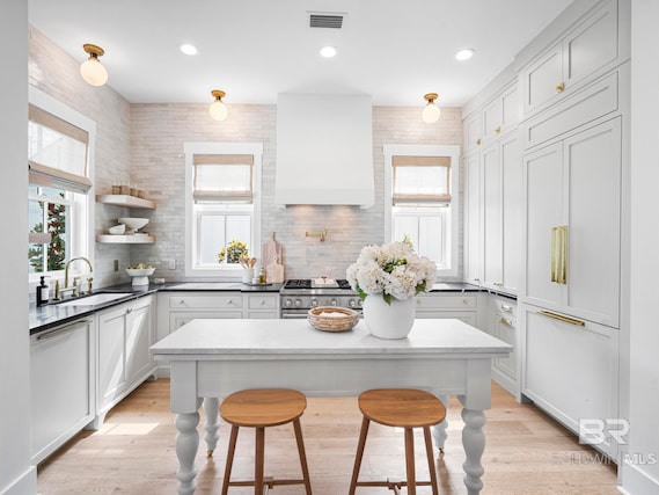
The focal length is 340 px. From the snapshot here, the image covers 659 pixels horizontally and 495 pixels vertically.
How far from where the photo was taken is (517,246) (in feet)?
10.2

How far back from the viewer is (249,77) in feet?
11.3

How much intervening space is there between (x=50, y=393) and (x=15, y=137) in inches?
59.7

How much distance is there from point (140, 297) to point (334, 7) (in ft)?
9.57

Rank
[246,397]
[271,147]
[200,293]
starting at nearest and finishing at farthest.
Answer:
[246,397]
[200,293]
[271,147]

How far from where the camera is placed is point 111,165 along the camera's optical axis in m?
3.64

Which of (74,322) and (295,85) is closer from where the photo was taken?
(74,322)

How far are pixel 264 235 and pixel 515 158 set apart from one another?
2.79 metres

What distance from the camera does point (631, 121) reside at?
6.29ft

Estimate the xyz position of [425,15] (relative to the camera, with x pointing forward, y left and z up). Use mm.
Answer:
(2545, -717, 1732)

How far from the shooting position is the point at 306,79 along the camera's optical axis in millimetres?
3483

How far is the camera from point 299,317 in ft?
11.2

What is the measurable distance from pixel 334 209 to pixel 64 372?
2.97m

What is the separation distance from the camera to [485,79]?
11.7ft

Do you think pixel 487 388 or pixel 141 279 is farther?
pixel 141 279

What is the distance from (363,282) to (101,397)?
2.36 meters

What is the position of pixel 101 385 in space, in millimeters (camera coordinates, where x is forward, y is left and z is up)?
(2558, 1743, -1052)

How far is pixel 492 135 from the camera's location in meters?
3.54

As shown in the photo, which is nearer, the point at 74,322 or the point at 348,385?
the point at 348,385

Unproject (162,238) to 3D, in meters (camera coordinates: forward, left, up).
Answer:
(4.06, 2.02, 0.11)

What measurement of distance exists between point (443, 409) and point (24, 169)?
2.40 metres

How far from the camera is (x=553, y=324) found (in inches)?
102

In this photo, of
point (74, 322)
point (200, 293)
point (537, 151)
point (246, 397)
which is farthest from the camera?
point (200, 293)
